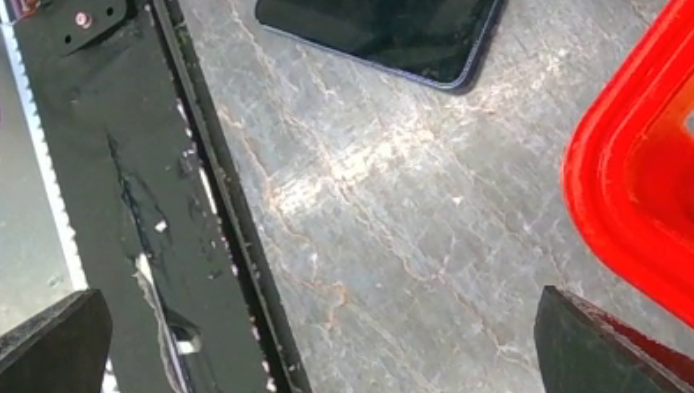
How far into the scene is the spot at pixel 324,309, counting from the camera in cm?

45.1 centimetres

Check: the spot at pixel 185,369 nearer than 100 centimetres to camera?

Yes

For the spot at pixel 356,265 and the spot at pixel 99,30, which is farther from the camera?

The spot at pixel 99,30

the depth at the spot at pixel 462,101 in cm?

42.6 centimetres

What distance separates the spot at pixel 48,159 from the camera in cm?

54.3 centimetres

